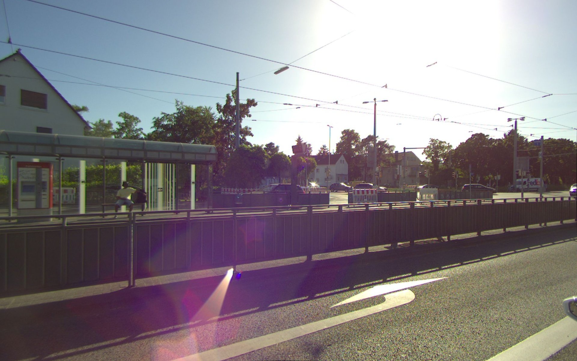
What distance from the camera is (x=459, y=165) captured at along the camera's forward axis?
73317mm

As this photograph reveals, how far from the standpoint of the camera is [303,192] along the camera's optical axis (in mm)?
16609

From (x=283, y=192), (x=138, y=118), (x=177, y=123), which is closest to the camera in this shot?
(x=283, y=192)

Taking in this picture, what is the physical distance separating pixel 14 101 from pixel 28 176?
2000 cm

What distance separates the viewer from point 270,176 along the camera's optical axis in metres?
27.1

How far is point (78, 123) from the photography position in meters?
27.5

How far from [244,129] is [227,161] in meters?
6.29

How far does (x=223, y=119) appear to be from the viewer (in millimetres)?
28493

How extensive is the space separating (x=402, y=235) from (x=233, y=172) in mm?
19410

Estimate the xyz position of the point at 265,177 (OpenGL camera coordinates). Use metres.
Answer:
(-2.29, 0.48, -26.69)

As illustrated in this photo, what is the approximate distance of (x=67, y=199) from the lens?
18.8m

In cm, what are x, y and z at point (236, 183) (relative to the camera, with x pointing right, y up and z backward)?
(-451, -7, -2483)

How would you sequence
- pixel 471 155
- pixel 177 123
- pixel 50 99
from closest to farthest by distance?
pixel 50 99, pixel 177 123, pixel 471 155

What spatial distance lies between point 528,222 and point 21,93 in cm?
3445

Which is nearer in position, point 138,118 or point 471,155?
point 138,118

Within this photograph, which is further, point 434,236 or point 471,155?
point 471,155

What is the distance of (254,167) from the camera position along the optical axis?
82.7ft

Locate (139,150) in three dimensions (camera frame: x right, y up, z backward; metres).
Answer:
(-5.72, 1.18, -11.19)

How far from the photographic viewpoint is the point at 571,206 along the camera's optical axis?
11.9m

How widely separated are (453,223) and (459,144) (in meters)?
76.9

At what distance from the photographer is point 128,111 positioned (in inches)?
1628

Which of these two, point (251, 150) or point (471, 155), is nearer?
point (251, 150)

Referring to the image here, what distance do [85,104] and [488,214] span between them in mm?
54435
